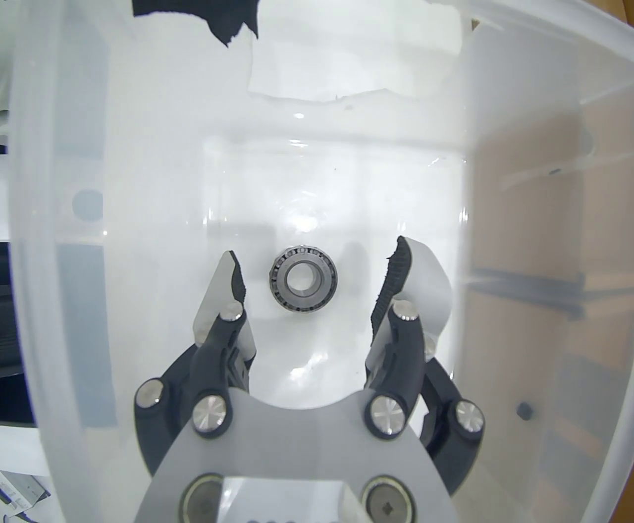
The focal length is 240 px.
Report the depth value at the point at [390, 323]. (Unit: cm) Leave out the unit.
=> 7.8
The point at [365, 62] is how far from the camera, in cm? Leave out the unit.
=> 14.2
Depth of the point at [500, 118] from the viewer, in cm? Leave out the unit.
=> 13.0
